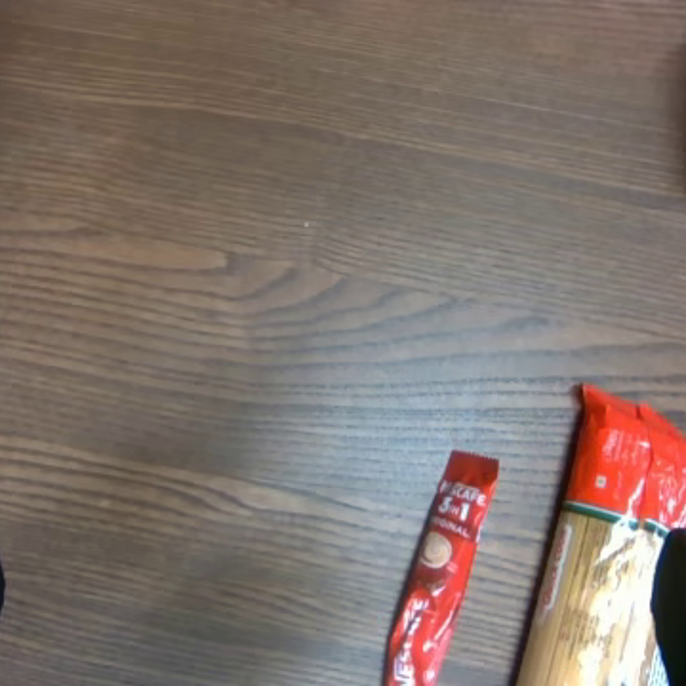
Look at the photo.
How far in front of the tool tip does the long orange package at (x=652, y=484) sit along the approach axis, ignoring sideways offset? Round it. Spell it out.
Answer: eighteen centimetres
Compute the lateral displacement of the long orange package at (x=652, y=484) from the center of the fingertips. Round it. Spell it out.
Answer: right by seventeen centimetres
